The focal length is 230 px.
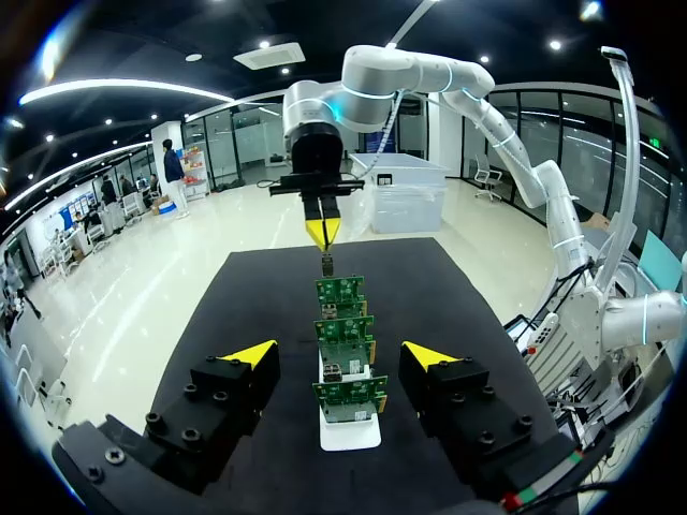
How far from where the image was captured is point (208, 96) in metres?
3.16

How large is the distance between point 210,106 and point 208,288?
20.722 feet

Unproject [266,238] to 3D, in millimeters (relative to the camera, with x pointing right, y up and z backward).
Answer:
(-953, 272, -2619)

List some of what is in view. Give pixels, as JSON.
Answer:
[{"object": "dark module", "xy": [324, 259]}]

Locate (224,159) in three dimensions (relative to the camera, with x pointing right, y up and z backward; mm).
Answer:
(-3173, 2685, -4911)

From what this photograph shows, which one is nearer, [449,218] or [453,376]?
[453,376]

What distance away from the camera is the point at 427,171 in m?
2.19

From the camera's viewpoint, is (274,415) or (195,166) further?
(195,166)

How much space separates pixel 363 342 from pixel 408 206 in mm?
2301

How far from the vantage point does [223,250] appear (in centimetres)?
245.0

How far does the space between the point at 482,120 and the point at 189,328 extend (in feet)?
3.01

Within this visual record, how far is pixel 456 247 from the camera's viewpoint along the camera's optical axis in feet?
7.51

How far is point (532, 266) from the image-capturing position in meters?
1.88

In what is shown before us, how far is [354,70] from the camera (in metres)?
0.28

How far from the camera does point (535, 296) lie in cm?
149.0

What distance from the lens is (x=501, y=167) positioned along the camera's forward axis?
151.87 inches

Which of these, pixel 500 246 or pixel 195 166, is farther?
pixel 195 166

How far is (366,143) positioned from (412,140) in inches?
48.46
